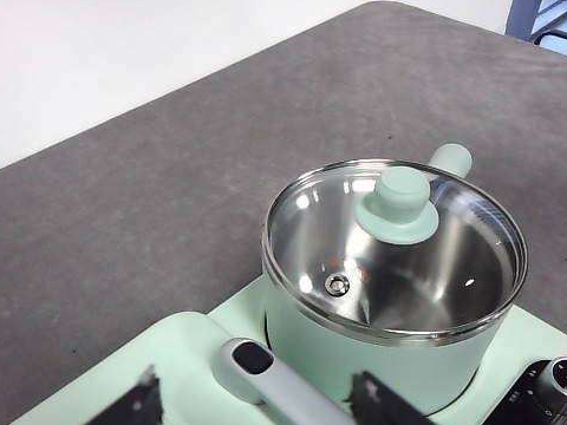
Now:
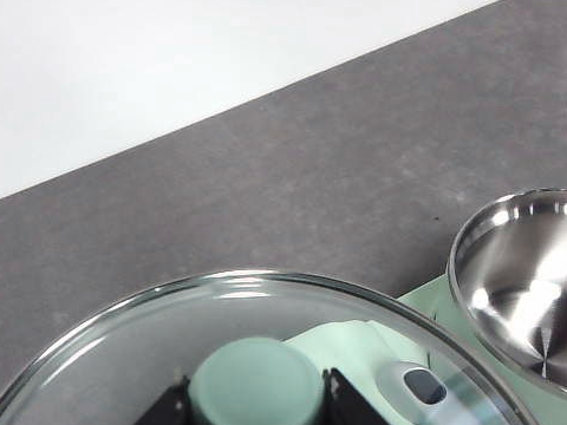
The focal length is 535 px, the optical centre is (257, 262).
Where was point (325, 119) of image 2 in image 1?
[148, 149]
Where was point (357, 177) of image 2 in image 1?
[185, 198]
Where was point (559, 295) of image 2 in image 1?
[368, 270]
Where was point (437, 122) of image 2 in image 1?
[254, 141]
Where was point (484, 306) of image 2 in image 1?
[310, 290]
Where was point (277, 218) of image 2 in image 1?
[107, 247]
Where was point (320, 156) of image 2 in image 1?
[147, 182]
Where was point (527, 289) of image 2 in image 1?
[342, 270]
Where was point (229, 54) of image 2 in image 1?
[38, 92]
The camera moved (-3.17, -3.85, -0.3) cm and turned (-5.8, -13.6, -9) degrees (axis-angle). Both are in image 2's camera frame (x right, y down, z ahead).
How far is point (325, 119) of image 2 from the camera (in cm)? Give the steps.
Same point in image 1: (148, 149)
Lens distortion: small
Without the rotation = (148, 149) rotated by (5.8, 13.6, 9) degrees = (298, 87)
Disparity in y = 87 - 119 = -32 px
Pixels from centre = 87 - 262 = -175 px
Depth = (focal length * move down - pixels from centre * move ahead) / disparity = (535 * (-3.85) - (-175) * (-0.3)) / (-32) = (-2059.75 - 52.5) / (-32) = -2112.25 / (-32) = 66.0 cm
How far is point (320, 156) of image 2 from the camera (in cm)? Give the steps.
Same point in image 1: (147, 182)
Lens distortion: small
Without the rotation = (147, 182) rotated by (5.8, 13.6, 9) degrees = (292, 121)
Disparity in y = 121 - 156 = -35 px
Pixels from centre = 121 - 262 = -141 px
Depth = (focal length * move down - pixels from centre * move ahead) / disparity = (535 * (-3.85) - (-141) * (-0.3)) / (-35) = (-2059.75 - 42.3) / (-35) = -2102.05 / (-35) = 60.1 cm
